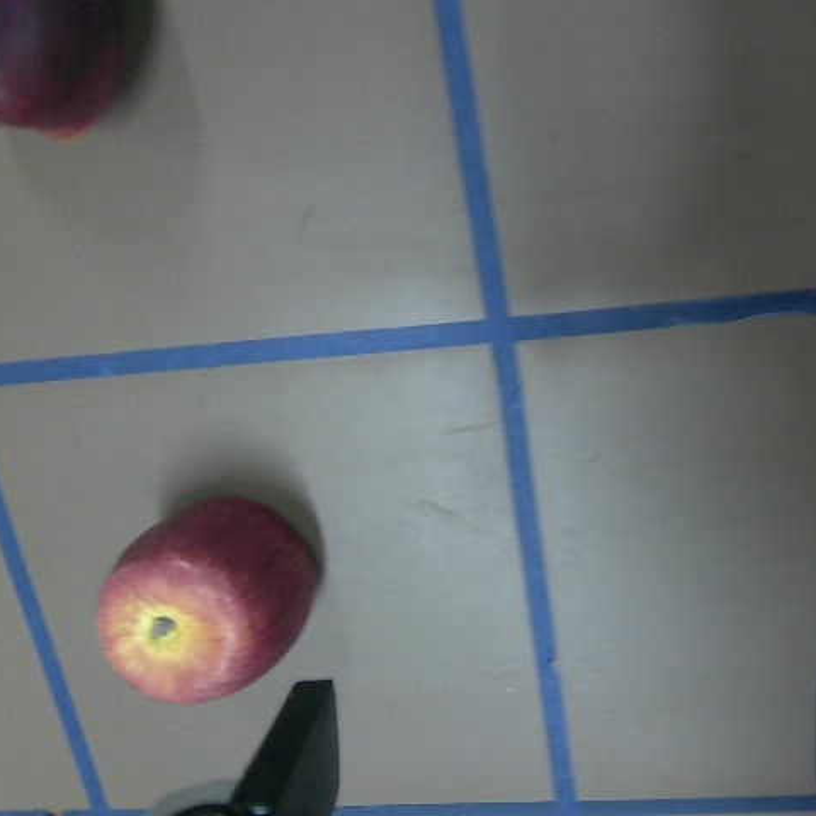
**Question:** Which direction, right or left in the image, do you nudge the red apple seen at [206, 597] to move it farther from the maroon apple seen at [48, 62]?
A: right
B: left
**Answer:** A

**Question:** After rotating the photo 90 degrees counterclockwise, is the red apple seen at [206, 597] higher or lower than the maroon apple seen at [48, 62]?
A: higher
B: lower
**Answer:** A

